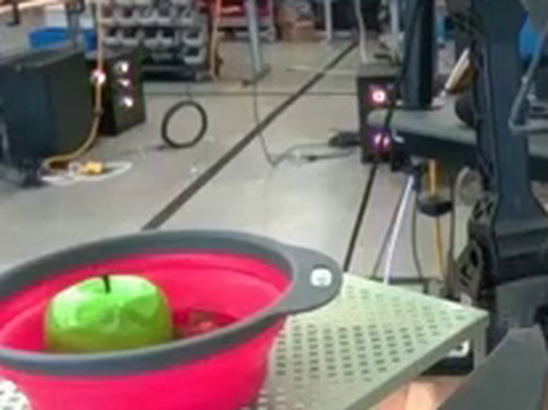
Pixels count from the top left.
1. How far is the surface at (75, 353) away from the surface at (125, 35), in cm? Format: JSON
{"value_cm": 404.1}
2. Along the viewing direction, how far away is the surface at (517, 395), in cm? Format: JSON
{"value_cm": 8.1}
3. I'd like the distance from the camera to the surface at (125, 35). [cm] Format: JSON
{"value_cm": 437.6}
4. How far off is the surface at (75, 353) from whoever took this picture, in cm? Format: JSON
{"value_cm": 47.3}
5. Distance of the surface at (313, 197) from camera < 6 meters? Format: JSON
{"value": true}
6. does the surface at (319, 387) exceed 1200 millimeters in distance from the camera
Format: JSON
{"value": false}
